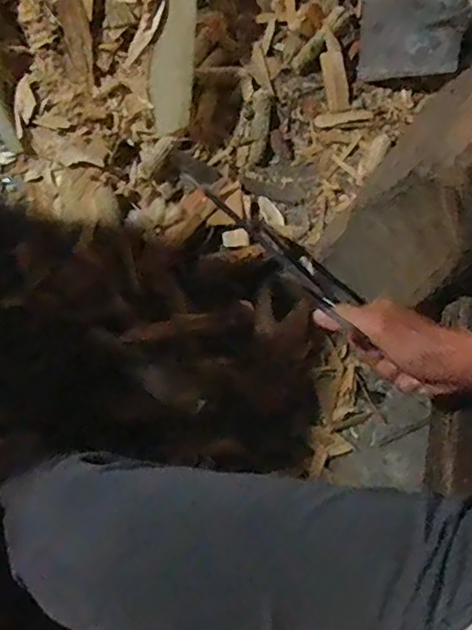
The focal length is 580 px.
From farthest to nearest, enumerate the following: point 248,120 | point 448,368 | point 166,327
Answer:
point 248,120 → point 166,327 → point 448,368

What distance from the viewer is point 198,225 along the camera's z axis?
0.96m

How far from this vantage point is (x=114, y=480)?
1.471 feet

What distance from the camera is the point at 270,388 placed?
3.045ft

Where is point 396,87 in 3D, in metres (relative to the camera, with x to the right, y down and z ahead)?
(0.315, -0.446, 1.105)

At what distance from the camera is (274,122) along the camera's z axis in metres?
1.05

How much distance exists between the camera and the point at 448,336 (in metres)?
0.46

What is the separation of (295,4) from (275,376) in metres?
0.73

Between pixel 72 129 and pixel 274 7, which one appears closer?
pixel 72 129

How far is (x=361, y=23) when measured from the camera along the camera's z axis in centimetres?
110.3

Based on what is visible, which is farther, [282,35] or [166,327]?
[282,35]

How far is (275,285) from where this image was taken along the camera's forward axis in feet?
3.13

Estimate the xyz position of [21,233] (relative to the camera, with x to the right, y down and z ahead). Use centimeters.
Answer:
(-35.3, -13.4, 95.1)

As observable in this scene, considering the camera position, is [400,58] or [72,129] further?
[400,58]

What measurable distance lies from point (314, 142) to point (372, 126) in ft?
0.41

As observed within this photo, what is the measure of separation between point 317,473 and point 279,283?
30.6 cm

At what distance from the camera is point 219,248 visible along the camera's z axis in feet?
3.17

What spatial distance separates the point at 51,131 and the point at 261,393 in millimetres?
538

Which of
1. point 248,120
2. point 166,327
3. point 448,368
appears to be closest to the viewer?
point 448,368

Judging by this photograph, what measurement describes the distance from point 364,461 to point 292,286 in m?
0.30

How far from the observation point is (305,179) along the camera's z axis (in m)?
1.04

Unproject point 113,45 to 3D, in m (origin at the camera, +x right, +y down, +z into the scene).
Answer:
(-0.219, -0.481, 1.007)

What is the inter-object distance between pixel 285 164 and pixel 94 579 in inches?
31.44
